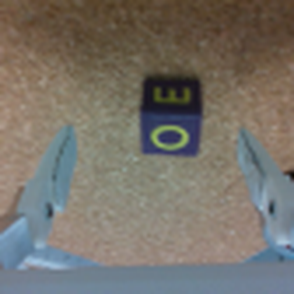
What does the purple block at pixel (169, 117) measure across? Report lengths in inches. about 1.3 inches
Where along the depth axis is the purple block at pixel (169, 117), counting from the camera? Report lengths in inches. about 8.3 inches
